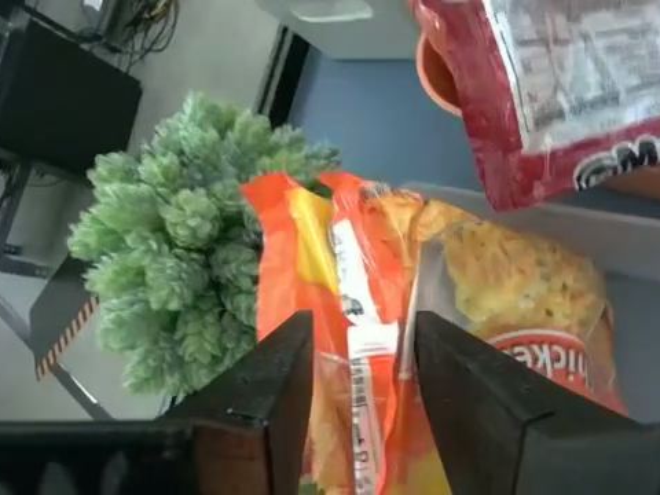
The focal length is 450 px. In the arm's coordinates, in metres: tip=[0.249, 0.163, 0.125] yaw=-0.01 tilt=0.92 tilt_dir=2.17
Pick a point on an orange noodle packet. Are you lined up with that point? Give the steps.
Orange noodle packet: pixel (484, 288)
Going straight down, the gripper lands at: (376, 332)
Error right in the picture ≈ 0.021 m
Error up in the picture ≈ 0.013 m
Picture right, in the arm's axes = (cos(yaw), sin(yaw)) = (cos(-0.01), sin(-0.01)) = (1.000, -0.010)
Picture up, in the arm's axes = (-sin(yaw), cos(yaw)) = (0.010, 1.000)
Move = error right × picture right + error up × picture up = 0.021 × (1.000, -0.010) + 0.013 × (0.010, 1.000) = (0.021, 0.013) m
Target = tip + move = (0.249, 0.163) + (0.021, 0.013) = (0.270, 0.176) m
Distance to move = √(0.021² + 0.013²) = 0.025 m
Lined up (within 0.02 m)? 0.025 ≥ 0.02, so no
